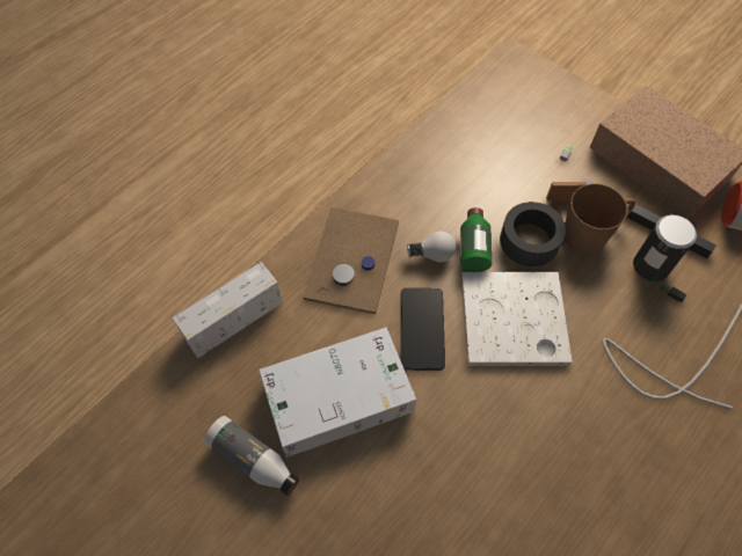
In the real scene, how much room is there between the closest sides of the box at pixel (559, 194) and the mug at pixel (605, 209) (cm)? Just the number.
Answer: 3.3
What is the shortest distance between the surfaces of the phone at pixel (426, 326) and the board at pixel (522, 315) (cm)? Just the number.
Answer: 3.6
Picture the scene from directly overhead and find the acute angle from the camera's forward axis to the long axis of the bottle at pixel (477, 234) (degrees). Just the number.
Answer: 4
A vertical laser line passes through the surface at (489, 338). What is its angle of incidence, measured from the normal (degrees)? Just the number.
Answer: 0
